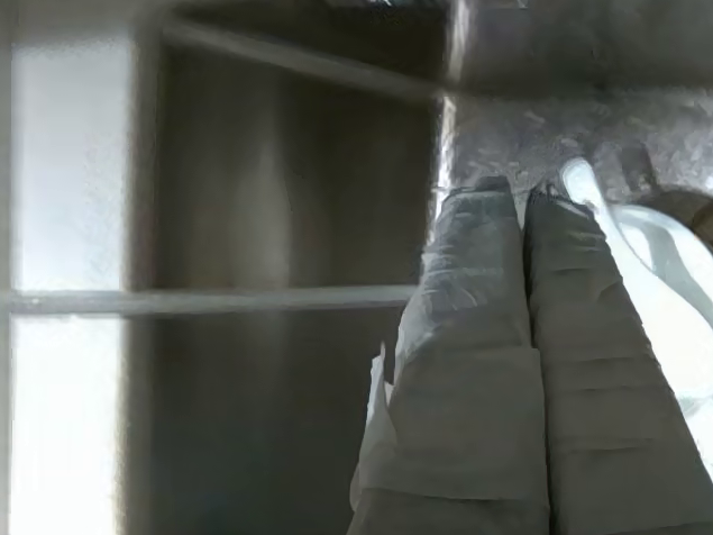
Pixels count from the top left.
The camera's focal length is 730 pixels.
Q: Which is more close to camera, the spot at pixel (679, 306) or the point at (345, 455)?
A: the spot at pixel (679, 306)
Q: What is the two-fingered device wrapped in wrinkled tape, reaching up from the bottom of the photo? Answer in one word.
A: Gripper
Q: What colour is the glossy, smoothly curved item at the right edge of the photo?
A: White
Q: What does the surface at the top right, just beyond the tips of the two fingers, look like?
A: Mottled grey
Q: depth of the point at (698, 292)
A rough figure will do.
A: roughly 13 in
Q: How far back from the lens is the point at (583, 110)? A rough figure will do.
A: roughly 16 in
